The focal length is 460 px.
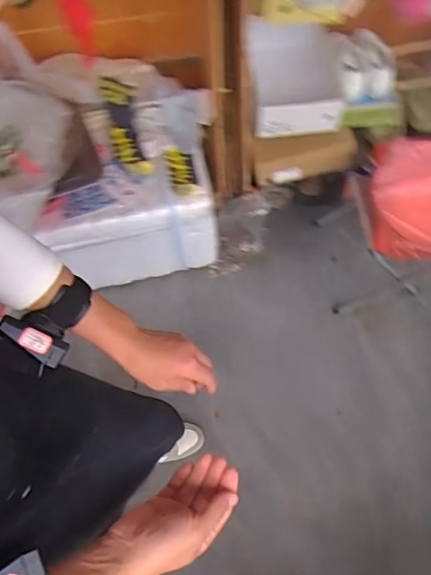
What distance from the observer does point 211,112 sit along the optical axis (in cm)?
117.6

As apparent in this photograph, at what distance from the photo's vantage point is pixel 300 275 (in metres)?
1.387

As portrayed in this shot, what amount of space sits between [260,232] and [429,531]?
0.937m

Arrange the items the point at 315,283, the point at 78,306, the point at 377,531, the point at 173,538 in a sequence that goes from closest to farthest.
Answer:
the point at 173,538
the point at 78,306
the point at 377,531
the point at 315,283

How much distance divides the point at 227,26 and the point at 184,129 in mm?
255

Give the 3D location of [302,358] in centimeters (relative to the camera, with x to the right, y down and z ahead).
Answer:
(25.5, 20.7, 128.4)

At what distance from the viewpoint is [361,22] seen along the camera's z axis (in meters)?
1.114

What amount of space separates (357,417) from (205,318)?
504 millimetres

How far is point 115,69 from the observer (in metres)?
1.093

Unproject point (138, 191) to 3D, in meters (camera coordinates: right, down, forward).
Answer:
(-0.169, -0.216, 1.100)

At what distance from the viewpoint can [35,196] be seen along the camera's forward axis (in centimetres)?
92.6

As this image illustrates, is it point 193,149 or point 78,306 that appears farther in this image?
point 193,149

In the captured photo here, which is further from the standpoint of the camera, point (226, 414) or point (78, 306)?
point (226, 414)

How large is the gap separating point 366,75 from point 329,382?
2.573ft

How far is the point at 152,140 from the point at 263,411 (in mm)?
739

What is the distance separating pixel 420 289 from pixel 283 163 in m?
0.561

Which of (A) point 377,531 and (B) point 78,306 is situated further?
(A) point 377,531

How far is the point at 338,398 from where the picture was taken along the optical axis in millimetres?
1229

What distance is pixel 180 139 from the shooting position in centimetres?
111.9

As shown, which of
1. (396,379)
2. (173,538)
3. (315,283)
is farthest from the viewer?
(315,283)

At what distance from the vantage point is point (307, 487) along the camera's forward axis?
1155 millimetres

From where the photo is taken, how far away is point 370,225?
1.056 metres

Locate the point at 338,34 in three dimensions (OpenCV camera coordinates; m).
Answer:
(0.308, -0.614, 1.139)
